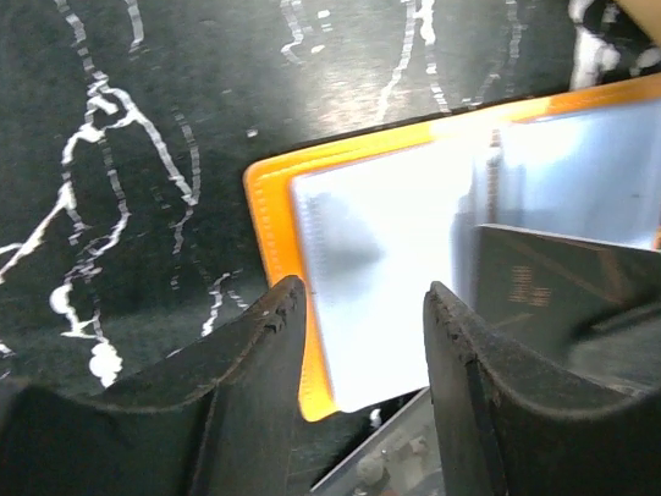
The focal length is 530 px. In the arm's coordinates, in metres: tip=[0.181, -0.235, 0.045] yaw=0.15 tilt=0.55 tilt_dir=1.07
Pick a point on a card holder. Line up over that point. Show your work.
Card holder: at (374, 202)
Going straight down, the gripper lands at: (338, 255)
Error right in the image ≈ 0.012 m
Error up in the image ≈ 0.016 m
Image right, in the arm's axes = (cos(yaw), sin(yaw)) = (cos(0.15), sin(0.15)) = (0.989, 0.149)
Image up, in the arm's axes = (-sin(yaw), cos(yaw)) = (-0.149, 0.989)
Move = error right × image right + error up × image up = 0.012 × (0.989, 0.149) + 0.016 × (-0.149, 0.989) = (0.009, 0.018) m
New position = tip + move = (0.181, -0.235) + (0.009, 0.018) = (0.190, -0.217) m
Distance to move = √(0.009² + 0.018²) = 0.02012 m
Lined up to begin with (within 0.02 m)? 0.02012 ≥ 0.02, so no
